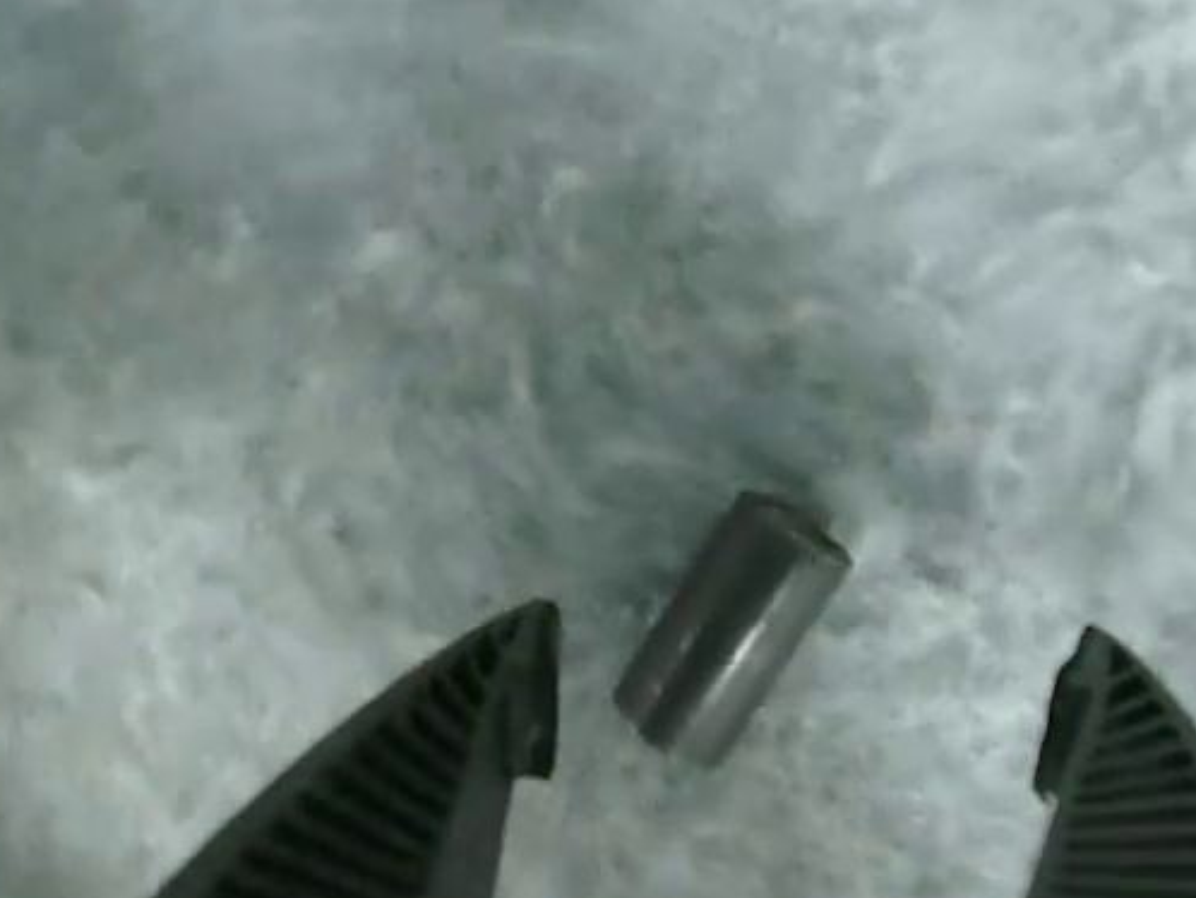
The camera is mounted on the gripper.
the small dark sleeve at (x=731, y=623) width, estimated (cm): 1.7
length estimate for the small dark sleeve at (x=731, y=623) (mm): 37
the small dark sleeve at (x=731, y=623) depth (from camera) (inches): 5.7
